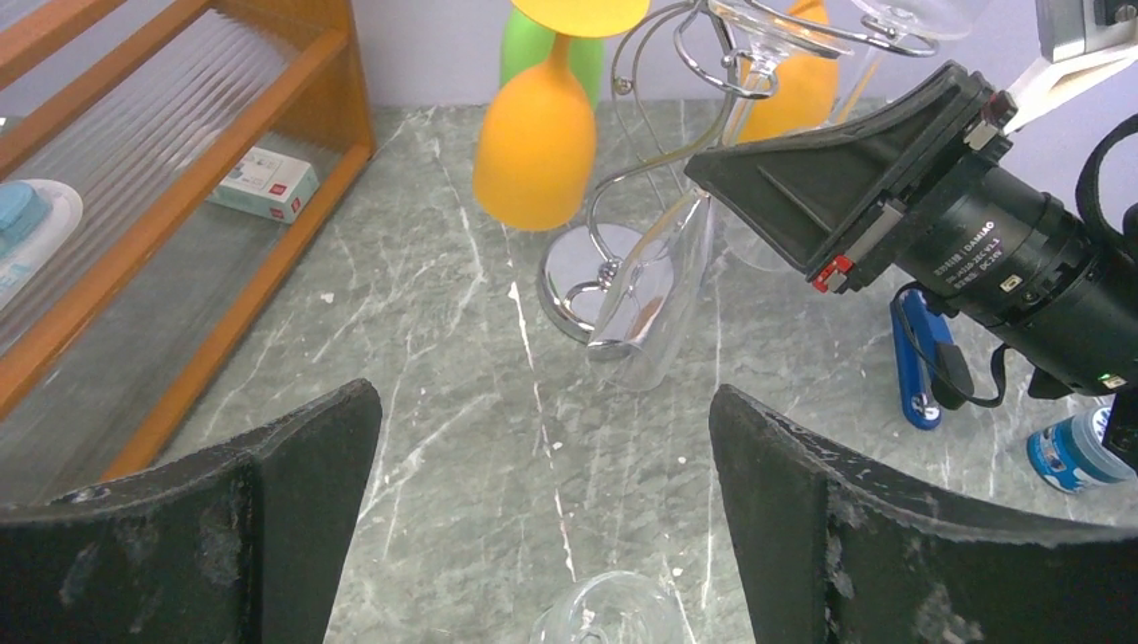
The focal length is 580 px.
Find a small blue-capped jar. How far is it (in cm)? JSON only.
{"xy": [1076, 463], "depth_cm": 52.5}
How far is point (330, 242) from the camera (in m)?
0.58
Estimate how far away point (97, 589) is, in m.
0.06
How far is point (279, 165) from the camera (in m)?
0.56
